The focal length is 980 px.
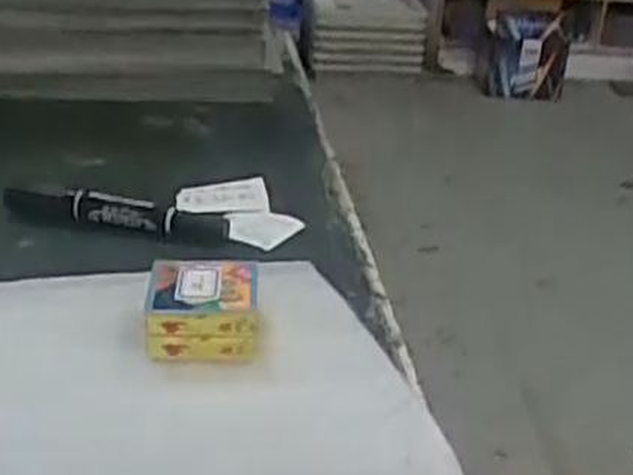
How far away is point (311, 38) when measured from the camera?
2.84m

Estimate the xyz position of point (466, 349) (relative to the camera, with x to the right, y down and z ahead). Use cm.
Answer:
(28.4, 21.1, 183.9)

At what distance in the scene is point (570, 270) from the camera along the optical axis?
81.48 inches

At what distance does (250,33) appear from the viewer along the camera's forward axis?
80.3 cm

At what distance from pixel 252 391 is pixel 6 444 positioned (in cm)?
11.5

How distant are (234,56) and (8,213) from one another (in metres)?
0.26

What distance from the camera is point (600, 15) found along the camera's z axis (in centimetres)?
279.5

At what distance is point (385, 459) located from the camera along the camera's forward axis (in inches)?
17.07

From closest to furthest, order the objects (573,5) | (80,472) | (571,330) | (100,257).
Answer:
1. (80,472)
2. (100,257)
3. (571,330)
4. (573,5)

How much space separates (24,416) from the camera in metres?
0.45

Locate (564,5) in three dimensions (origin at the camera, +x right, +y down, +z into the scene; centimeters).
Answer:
(67.9, -63.5, 269.3)

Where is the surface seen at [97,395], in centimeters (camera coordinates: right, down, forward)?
(-10.4, 7.5, 46.9)

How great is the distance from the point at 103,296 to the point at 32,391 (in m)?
0.09

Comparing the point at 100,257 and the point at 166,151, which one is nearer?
the point at 100,257

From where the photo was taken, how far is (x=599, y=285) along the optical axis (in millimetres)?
1996

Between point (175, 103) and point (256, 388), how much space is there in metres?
0.39

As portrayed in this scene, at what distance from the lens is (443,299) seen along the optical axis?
6.480ft

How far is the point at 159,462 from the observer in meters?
0.43

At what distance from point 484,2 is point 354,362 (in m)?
2.45

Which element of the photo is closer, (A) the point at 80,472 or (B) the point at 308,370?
(A) the point at 80,472

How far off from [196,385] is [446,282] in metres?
1.57

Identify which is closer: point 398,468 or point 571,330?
point 398,468

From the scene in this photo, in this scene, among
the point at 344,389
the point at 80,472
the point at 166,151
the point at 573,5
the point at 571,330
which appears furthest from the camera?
the point at 573,5
